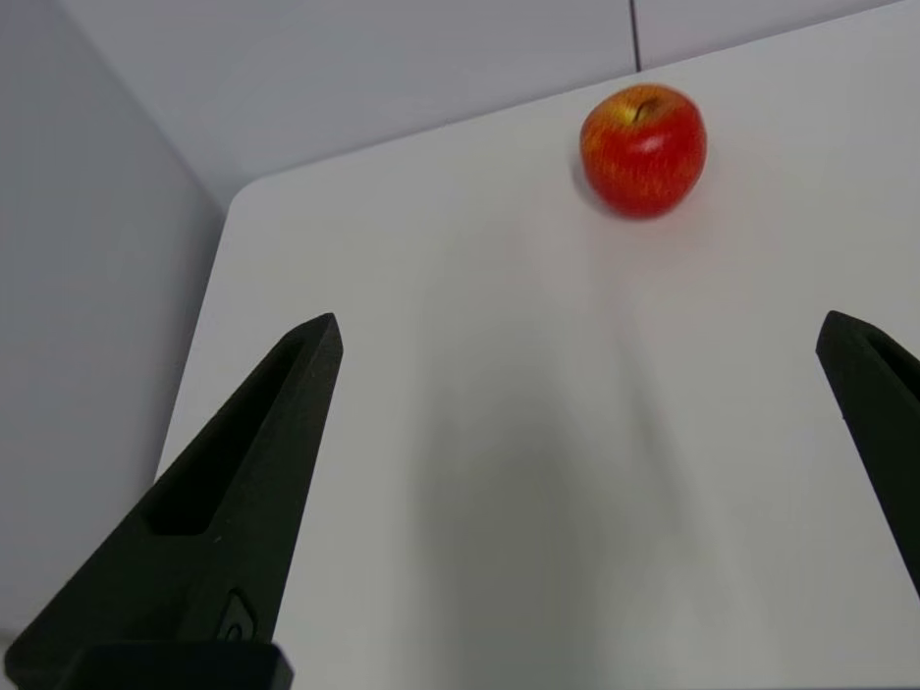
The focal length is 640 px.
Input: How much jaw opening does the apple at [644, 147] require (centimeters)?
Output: 7.9 centimeters
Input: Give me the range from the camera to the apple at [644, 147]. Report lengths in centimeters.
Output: 38.2 centimeters
